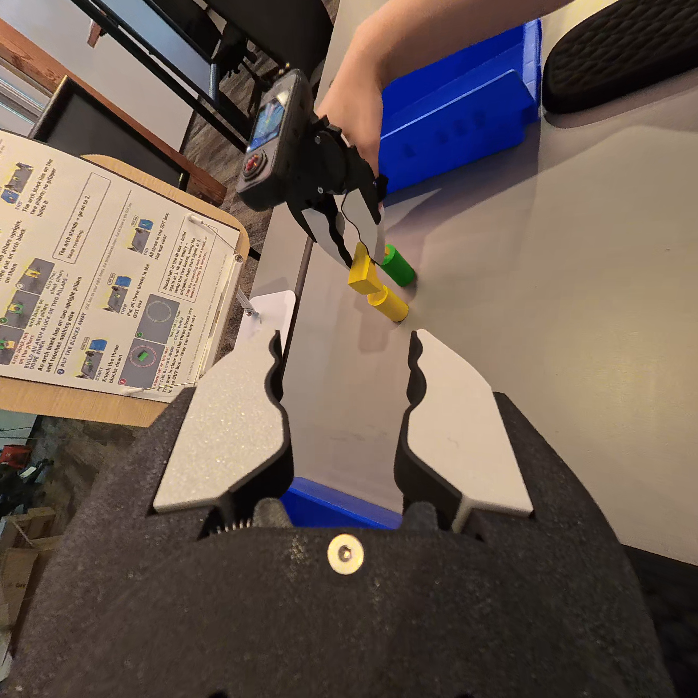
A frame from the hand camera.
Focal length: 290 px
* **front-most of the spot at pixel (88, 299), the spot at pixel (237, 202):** the spot at pixel (88, 299)
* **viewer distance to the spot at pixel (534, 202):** 35.0 centimeters
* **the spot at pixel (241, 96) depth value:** 340.1 centimeters
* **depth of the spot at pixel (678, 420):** 23.2 centimeters
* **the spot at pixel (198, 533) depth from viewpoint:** 5.5 centimeters
